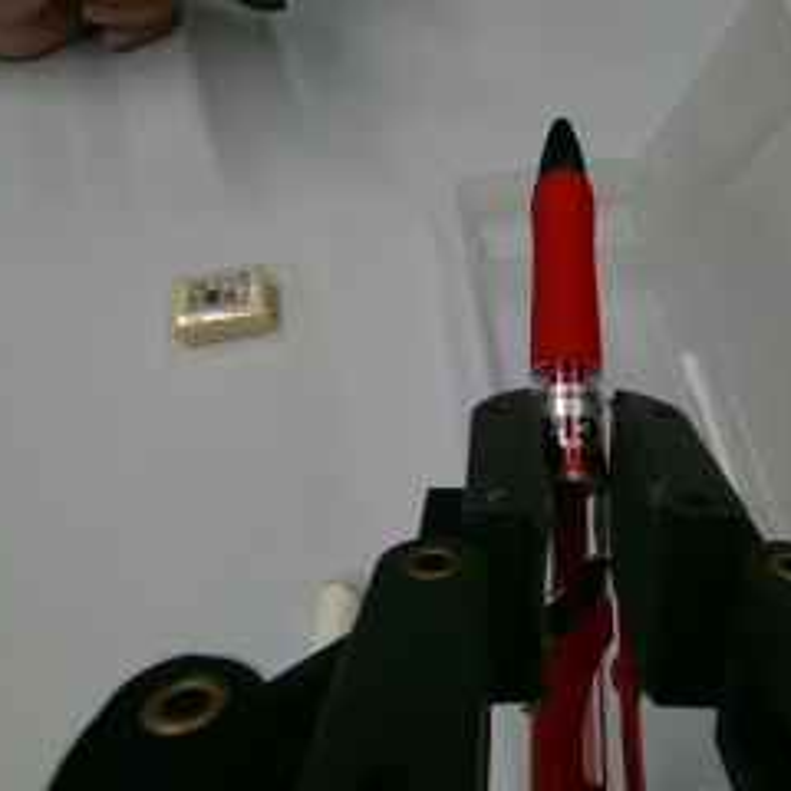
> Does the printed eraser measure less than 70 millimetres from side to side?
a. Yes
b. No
a
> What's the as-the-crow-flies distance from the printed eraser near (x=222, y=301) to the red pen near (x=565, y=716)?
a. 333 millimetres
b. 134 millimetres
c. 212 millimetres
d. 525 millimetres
c
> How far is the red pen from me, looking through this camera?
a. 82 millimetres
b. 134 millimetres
a
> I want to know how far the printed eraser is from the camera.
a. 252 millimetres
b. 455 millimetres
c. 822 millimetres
a
